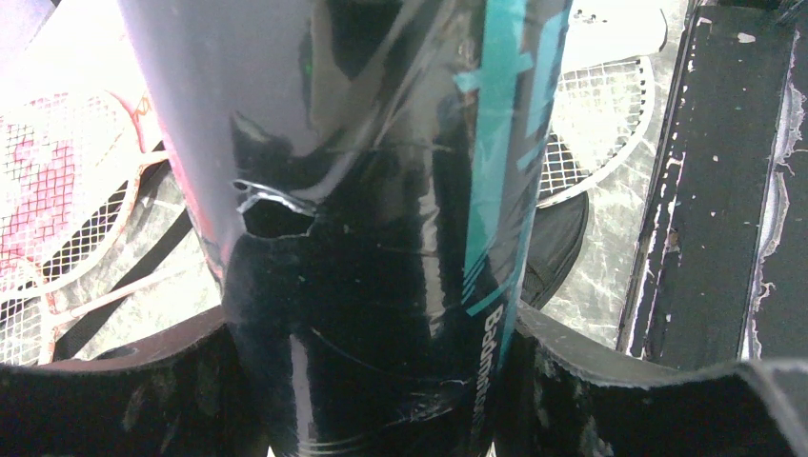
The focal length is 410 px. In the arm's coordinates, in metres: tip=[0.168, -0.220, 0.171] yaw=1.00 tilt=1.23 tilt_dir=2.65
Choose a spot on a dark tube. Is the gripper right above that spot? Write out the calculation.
Dark tube: pixel (354, 109)
Going straight down, the gripper lands at: (386, 279)
Offset right in the image ~ 0.021 m (measured parallel to the ground, though from here the point appears left of the landing spot)
Offset up in the image ~ -0.001 m
Image right, in the arm's axes = (cos(yaw), sin(yaw)) = (cos(1.00), sin(1.00)) = (0.540, 0.841)
Image up, in the arm's axes = (-sin(yaw), cos(yaw)) = (-0.841, 0.540)
Move = offset right * image right + offset up * image up = 0.021 * (0.540, 0.841) + (-0.001) * (-0.841, 0.540) = (0.012, 0.017) m
New position = tip + move = (0.168, -0.220) + (0.012, 0.017) = (0.180, -0.203) m
Length of the move = sqrt(0.012**2 + 0.017**2) = 0.021 m
Lined up (within 0.02 m)? 0.021 >= 0.02, so no
